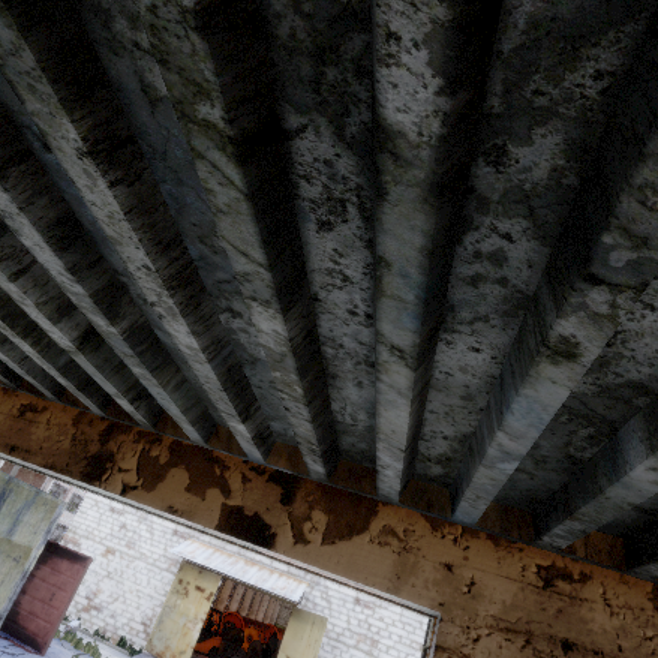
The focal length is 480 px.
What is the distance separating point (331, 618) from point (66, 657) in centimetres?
1027

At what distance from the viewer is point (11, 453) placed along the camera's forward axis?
398 centimetres

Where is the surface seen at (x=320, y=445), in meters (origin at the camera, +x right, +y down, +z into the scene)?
(-0.07, 0.76, 3.00)

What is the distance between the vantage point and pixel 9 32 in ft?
3.97

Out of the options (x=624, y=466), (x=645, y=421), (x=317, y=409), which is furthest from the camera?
(x=317, y=409)

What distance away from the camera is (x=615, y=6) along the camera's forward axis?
1038mm

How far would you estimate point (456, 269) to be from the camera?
1.67m

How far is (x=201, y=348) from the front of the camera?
2.36 m

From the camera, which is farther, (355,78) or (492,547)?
(492,547)

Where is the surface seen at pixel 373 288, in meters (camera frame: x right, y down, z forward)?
(0.15, -0.14, 1.83)

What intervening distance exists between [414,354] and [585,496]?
136 centimetres

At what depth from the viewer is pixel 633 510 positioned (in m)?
2.74

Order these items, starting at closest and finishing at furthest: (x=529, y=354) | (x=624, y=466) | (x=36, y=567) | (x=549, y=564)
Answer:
(x=529, y=354)
(x=624, y=466)
(x=549, y=564)
(x=36, y=567)

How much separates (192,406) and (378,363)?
1903mm

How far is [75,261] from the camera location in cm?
212

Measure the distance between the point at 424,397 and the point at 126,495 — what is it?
2.71 meters

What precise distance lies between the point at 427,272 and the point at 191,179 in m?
0.86

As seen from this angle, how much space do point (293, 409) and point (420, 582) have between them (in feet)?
5.30

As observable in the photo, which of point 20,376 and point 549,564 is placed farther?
point 20,376

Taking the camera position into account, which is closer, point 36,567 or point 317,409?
point 317,409

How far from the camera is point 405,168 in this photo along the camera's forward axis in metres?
1.22

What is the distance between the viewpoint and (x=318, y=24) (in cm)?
119

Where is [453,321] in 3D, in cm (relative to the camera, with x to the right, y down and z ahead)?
(45, -1, 189)
